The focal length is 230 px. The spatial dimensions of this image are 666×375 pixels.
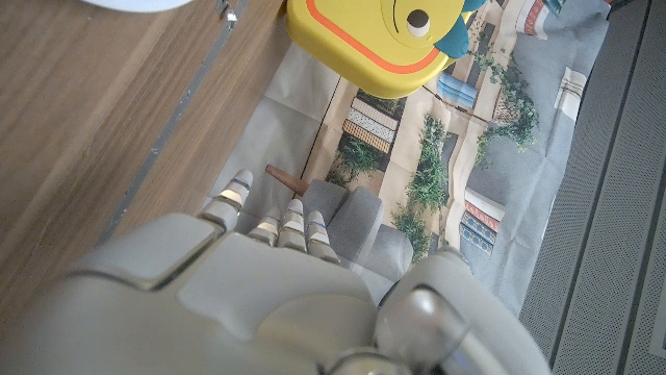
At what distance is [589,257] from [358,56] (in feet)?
4.702

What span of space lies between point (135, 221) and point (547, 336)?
1.543 metres

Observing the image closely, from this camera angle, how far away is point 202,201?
46.6 centimetres

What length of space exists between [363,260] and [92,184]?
47.8cm

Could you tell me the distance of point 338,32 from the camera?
377 millimetres

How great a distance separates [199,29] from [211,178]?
0.964 feet

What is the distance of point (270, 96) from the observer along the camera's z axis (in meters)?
0.523

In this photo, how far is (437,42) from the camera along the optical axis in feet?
1.319

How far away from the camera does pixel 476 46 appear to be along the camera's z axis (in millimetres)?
726

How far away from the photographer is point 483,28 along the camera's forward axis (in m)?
0.737

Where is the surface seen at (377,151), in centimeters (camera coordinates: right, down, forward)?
(10.4, -10.0, 57.3)

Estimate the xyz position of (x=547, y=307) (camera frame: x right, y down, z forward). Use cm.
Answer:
(101.4, 49.5, 110.2)

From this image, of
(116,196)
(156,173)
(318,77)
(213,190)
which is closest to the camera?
(116,196)

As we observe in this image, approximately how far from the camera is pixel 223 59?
0.912ft

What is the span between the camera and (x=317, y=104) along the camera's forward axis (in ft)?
1.784

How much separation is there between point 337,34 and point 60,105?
0.353m

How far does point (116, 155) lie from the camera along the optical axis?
186 millimetres

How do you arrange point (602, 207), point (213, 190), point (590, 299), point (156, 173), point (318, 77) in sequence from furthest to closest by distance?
point (602, 207) > point (590, 299) > point (318, 77) > point (213, 190) > point (156, 173)

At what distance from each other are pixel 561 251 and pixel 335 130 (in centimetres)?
136.2

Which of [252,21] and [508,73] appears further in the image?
[508,73]

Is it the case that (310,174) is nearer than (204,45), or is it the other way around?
(204,45)

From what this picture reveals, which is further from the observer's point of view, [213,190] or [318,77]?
[318,77]

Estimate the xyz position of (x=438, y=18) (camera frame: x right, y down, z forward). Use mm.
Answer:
(178, -280, 397)
